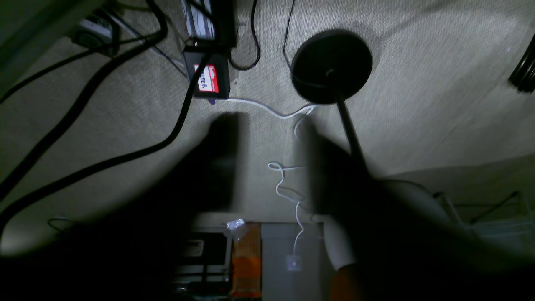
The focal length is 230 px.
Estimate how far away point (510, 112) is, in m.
0.785
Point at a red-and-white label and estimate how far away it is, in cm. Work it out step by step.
Location: (209, 86)
Edge pixels: (208, 65), (208, 91)
Span in the image = 91 - 65 = 26 px
Real span ≈ 6.6 cm
Depth = focal length · real span / span in the image = 230 · 6.6 / 26 = 58.4 cm
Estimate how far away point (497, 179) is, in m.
1.142
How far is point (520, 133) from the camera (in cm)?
87.2
